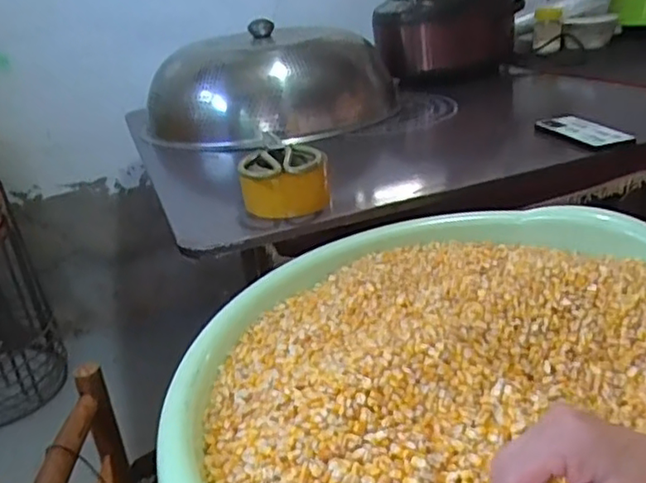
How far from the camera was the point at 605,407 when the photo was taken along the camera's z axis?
0.549 metres

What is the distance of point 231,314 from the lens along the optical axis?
681 millimetres

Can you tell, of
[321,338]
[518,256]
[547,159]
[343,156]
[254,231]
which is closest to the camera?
[321,338]

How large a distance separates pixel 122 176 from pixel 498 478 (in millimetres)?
1561

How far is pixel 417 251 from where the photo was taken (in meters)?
0.781

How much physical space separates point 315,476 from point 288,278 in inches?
12.09

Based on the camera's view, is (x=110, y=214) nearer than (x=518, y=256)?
No

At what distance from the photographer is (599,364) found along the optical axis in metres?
0.583

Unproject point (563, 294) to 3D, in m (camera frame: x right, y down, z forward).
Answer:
(0.244, 0.054, 0.628)

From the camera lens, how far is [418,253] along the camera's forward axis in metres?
0.777

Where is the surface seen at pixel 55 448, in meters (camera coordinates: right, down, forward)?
(-0.344, 0.267, 0.796)

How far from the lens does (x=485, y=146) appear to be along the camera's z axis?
129.8cm

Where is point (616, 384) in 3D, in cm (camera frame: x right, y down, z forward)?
(26.8, 13.1, 56.6)

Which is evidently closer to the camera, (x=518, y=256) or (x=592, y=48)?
(x=518, y=256)

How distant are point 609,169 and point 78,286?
4.797ft

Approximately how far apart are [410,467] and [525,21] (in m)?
1.558

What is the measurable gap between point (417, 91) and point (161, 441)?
1131 mm

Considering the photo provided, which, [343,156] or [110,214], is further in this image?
[110,214]

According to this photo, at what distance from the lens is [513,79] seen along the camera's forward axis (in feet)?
4.996

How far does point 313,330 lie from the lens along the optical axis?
2.051 ft

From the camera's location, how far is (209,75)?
3.918 feet

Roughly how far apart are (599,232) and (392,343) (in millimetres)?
320

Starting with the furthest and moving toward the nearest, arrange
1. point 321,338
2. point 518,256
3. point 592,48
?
point 592,48
point 518,256
point 321,338
